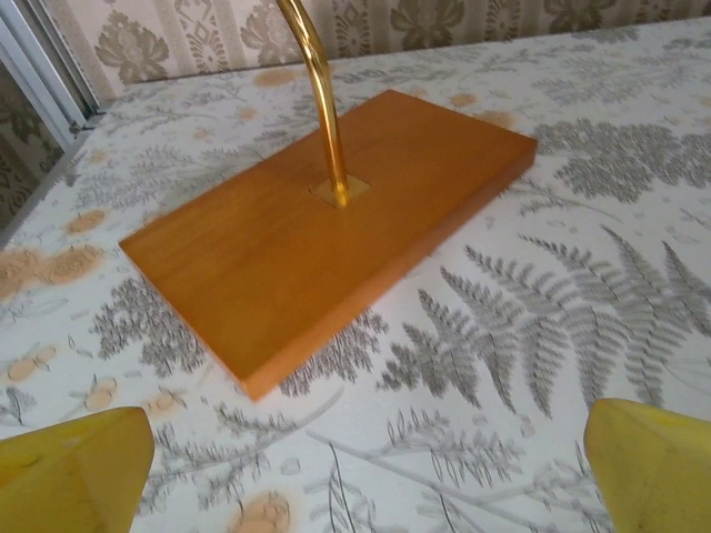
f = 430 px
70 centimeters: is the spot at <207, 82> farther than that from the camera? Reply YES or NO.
NO
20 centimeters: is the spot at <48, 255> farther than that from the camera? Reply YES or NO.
YES
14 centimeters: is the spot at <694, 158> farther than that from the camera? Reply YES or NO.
YES
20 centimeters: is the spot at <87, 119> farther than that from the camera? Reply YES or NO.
YES
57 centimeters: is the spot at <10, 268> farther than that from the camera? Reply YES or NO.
NO
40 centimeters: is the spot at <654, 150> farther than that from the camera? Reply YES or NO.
NO
